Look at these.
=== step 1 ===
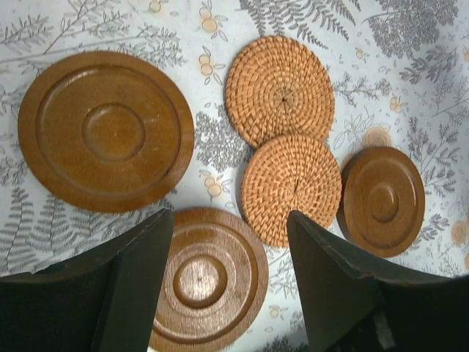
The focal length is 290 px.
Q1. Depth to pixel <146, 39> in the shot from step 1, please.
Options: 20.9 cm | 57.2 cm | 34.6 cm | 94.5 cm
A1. 20.9 cm

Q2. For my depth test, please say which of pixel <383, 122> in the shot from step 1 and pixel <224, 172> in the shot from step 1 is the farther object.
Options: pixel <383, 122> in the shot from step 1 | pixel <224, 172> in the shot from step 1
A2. pixel <383, 122> in the shot from step 1

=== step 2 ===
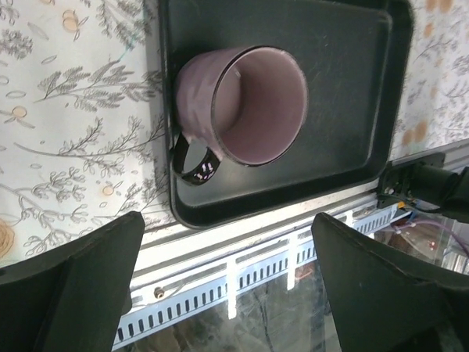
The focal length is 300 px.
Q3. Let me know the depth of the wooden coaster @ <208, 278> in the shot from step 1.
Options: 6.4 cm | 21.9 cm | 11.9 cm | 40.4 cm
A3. 21.9 cm

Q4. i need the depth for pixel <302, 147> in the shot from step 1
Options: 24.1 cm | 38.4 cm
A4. 24.1 cm

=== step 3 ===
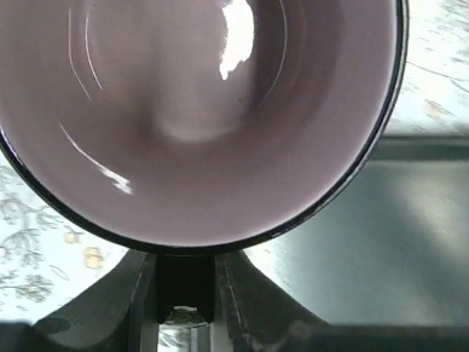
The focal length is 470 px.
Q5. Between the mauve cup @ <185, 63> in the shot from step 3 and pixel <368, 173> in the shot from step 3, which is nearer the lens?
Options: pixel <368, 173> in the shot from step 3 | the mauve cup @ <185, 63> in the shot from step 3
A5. the mauve cup @ <185, 63> in the shot from step 3

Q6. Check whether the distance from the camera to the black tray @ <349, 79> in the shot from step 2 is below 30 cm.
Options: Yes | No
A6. No

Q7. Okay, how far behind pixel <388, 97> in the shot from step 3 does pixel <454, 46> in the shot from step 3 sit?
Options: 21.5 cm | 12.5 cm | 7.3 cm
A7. 21.5 cm

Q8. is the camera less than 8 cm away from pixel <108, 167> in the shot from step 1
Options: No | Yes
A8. No

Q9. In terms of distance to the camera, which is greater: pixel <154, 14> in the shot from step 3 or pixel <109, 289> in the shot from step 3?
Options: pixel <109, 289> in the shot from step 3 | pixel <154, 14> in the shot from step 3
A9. pixel <154, 14> in the shot from step 3

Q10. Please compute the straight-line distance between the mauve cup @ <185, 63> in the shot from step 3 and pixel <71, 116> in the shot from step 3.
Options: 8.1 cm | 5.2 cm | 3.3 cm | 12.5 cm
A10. 3.3 cm

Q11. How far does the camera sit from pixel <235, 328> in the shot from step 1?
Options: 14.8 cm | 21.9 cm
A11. 21.9 cm

